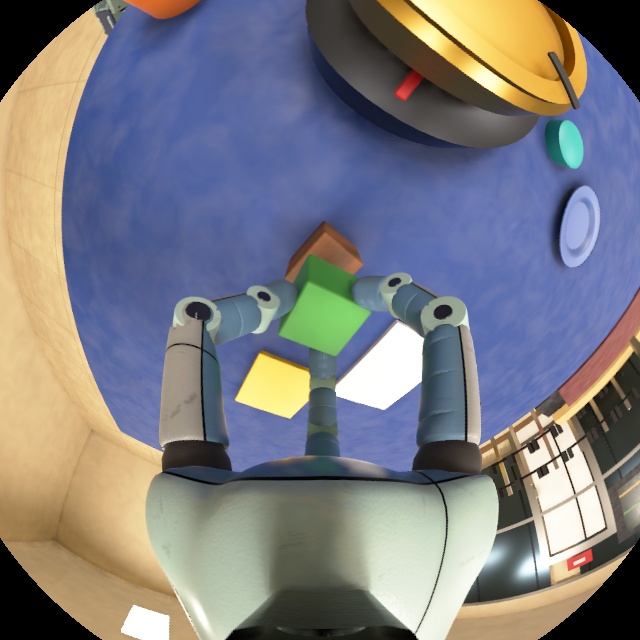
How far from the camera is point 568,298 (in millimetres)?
226

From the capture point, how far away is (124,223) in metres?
0.17

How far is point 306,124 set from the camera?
0.452 ft

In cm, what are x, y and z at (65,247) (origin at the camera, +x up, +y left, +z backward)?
(10.4, 36.4, -17.7)

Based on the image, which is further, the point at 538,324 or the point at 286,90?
the point at 538,324

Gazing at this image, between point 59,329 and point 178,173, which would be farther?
point 59,329

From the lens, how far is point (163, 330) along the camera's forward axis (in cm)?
26.6

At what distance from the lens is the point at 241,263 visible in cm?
21.3

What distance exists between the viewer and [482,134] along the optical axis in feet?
0.31

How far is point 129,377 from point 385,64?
1.833 ft

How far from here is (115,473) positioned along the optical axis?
9.783 feet

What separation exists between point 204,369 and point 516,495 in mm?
4303

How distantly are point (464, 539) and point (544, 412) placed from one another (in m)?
2.79

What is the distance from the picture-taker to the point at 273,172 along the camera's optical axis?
163 mm

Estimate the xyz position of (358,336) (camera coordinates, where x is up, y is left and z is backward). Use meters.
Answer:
(-0.019, -0.045, -0.269)

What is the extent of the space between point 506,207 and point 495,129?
0.348 ft

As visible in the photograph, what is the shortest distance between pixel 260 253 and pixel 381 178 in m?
0.13

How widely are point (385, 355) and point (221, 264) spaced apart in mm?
214

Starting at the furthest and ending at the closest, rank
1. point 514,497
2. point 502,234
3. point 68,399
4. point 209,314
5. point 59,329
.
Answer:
point 68,399, point 514,497, point 59,329, point 502,234, point 209,314

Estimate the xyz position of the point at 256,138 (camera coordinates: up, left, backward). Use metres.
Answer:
(0.146, 0.051, -0.143)

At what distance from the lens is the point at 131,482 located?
3.10 meters

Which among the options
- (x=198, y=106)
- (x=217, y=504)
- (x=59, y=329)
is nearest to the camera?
(x=217, y=504)

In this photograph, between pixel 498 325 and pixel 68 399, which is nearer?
pixel 498 325
